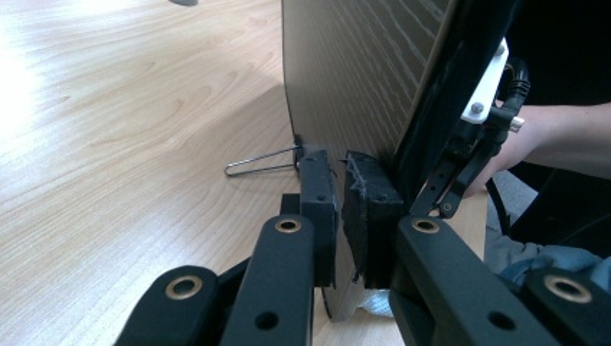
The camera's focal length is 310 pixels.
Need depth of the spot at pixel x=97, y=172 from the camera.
24.0 centimetres, roughly.

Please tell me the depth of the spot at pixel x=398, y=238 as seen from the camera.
About 7.3 centimetres.

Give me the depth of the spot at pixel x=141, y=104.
Somewhere near 30.0 centimetres.

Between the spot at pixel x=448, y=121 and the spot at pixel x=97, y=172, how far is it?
My estimate is 25.6 centimetres.

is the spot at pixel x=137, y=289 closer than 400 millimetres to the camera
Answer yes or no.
yes

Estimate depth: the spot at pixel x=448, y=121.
Looks like 7.2 centimetres.

